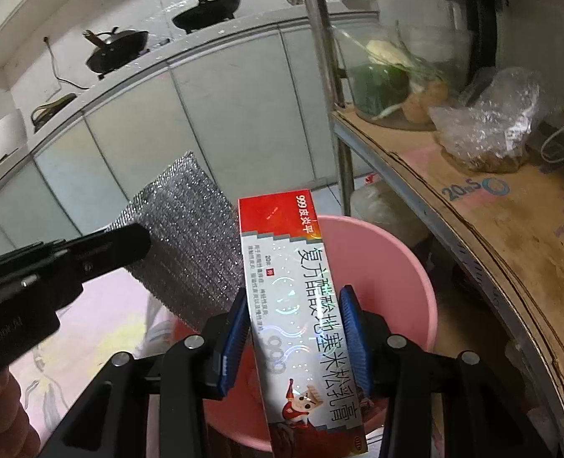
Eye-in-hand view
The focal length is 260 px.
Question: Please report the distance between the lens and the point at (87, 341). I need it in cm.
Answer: 22.6 cm

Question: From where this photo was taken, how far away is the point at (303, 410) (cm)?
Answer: 8.1 cm

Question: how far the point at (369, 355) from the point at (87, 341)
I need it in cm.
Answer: 32.4 cm

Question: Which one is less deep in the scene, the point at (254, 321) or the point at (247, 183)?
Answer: The point at (254, 321)

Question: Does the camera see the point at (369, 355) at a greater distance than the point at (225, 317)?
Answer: No

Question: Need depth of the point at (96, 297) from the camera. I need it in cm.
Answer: 28.0 cm

